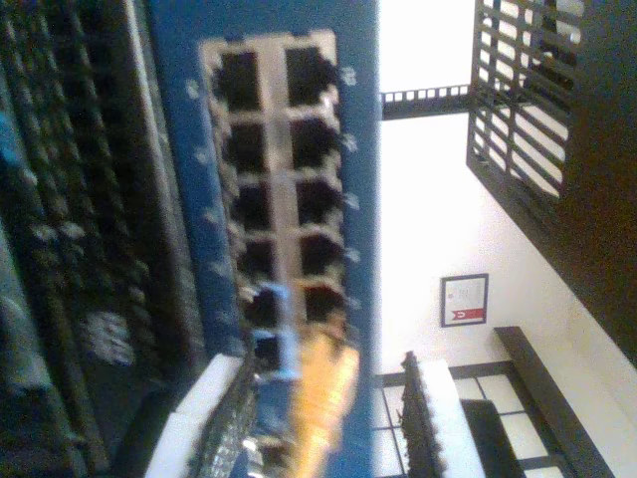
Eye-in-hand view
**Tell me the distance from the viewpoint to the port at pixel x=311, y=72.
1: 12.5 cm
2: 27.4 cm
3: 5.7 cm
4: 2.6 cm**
1: 12.5 cm

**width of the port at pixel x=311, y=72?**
1.0 cm

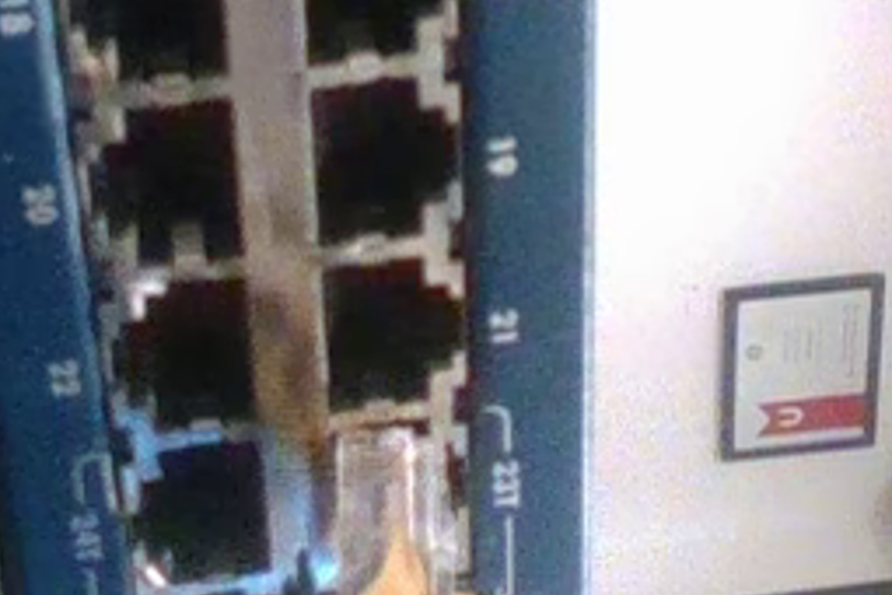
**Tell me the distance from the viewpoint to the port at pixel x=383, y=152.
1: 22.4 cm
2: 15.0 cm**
2: 15.0 cm

